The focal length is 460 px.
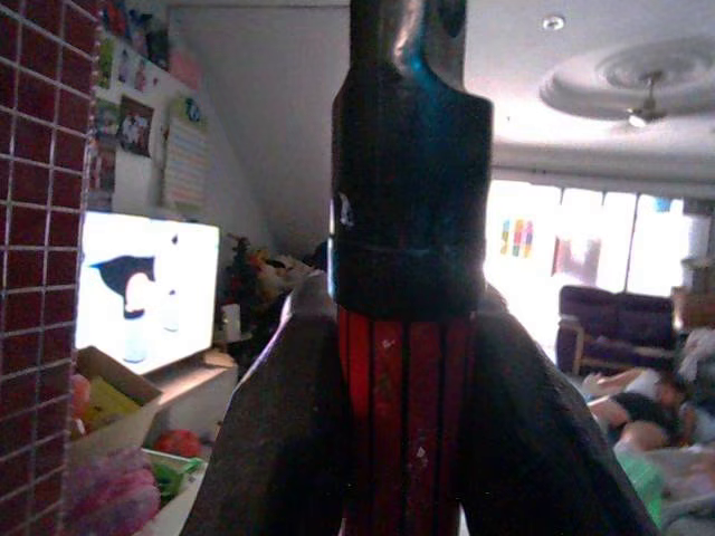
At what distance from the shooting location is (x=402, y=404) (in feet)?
0.20

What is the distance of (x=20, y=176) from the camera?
47.7 cm

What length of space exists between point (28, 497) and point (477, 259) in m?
0.69

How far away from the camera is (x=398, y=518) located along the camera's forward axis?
6.8cm

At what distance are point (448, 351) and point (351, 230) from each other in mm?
21

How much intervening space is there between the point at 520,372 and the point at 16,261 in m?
0.57

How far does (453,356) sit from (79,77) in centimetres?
62.7

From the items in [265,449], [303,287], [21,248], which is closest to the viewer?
[265,449]

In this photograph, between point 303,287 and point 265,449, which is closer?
point 265,449

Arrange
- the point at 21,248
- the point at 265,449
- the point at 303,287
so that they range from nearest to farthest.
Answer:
the point at 265,449 < the point at 303,287 < the point at 21,248

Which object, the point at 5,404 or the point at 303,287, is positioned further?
the point at 5,404

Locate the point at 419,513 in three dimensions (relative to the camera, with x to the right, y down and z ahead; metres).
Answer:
(0.009, 0.037, 0.068)

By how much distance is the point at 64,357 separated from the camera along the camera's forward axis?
1.853 ft

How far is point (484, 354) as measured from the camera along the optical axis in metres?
0.07

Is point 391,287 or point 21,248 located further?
point 21,248

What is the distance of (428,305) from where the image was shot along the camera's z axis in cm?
5.8

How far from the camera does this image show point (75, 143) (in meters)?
0.54

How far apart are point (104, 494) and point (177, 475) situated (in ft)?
0.66

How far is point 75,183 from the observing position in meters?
0.54

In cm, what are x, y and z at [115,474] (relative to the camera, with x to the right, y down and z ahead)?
(-45.6, 38.5, 83.8)

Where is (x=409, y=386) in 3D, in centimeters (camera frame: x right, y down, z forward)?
(0.6, 1.6, 6.1)

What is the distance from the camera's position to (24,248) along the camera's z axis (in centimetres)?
49.0
